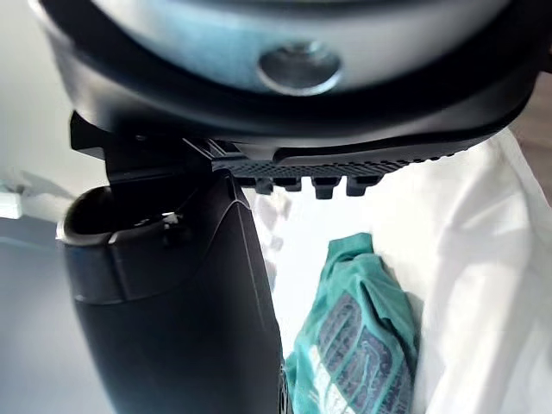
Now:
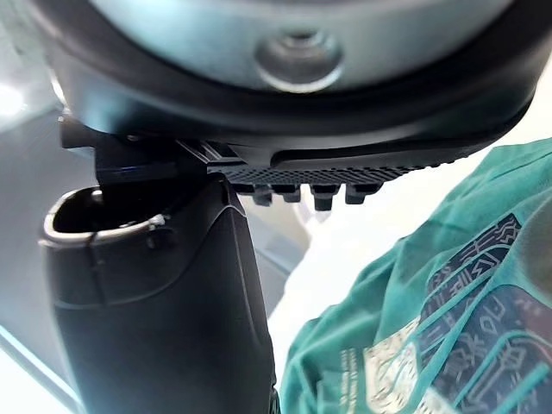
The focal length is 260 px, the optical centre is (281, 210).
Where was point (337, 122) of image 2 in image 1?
on the gripper
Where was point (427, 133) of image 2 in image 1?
on the gripper
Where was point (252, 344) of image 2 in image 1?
on the gripper
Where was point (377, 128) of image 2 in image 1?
on the gripper
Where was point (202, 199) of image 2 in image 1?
on the gripper
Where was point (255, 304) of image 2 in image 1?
on the gripper
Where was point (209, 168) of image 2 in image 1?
on the gripper
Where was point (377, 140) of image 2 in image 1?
on the gripper
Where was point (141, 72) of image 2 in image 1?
moved
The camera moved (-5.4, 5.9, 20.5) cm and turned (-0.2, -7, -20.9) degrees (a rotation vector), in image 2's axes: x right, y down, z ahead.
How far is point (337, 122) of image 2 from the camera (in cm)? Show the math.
Match in image 1: it moves with the camera, so can't triangulate
Depth: about 5.5 cm
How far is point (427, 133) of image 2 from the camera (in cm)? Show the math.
Match in image 1: it moves with the camera, so can't triangulate
Depth: about 6.0 cm
